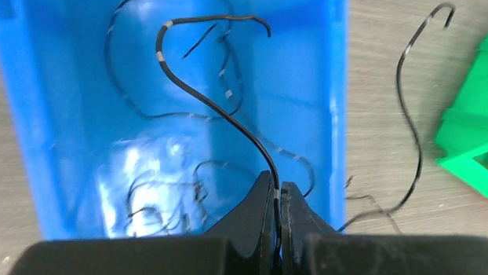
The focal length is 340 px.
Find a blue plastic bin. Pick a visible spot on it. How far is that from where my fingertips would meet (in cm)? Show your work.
Where the fingertips would meet: pixel (278, 186), depth ~ 14.9 cm
Blue plastic bin: pixel (125, 167), depth ~ 24.9 cm
Forward = object depth - fingertip depth = 24.9 - 14.9 = 10.0 cm
Right of the fingertips ~ -11.5 cm
Down from the fingertips ~ -0.1 cm
Distance = sqrt(forward**2 + right**2 + down**2) = sqrt(10.0**2 + (-11.5)**2 + (-0.1)**2) = 15.2 cm
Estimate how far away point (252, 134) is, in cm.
27.7
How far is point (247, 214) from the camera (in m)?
0.097
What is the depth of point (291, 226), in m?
0.088
